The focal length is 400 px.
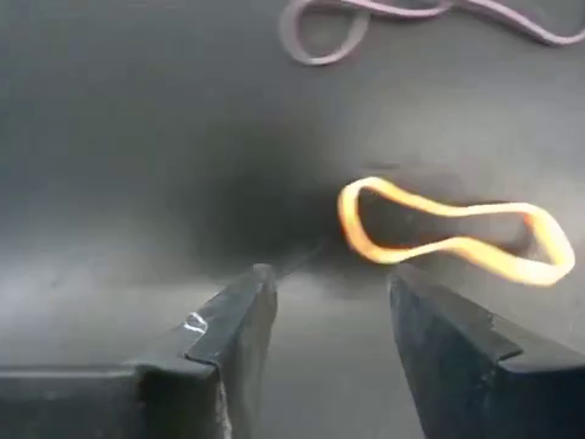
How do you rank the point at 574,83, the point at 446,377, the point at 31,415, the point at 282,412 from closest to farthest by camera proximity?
the point at 31,415, the point at 446,377, the point at 574,83, the point at 282,412

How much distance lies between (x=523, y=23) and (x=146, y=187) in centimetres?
13.9

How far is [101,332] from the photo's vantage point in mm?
151

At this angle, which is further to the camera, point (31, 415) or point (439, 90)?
point (439, 90)

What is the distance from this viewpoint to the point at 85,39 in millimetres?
135

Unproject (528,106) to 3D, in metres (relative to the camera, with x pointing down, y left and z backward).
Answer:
(-0.039, -0.081, -0.133)

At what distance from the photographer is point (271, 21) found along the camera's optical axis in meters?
0.132

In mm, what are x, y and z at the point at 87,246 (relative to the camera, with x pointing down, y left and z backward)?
(10, 75, -146)

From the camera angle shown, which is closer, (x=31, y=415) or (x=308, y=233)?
(x=31, y=415)

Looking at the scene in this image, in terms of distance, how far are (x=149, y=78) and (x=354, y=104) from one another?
2.79 inches

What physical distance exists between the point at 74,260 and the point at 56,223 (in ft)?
0.048

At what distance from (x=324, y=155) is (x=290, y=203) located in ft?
0.068

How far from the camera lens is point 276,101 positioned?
0.136m

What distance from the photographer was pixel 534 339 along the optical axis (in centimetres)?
6.4

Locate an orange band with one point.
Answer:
(456, 234)

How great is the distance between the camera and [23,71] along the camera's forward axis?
13.8 cm

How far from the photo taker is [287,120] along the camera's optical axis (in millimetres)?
137

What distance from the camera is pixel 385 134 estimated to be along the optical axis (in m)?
0.136
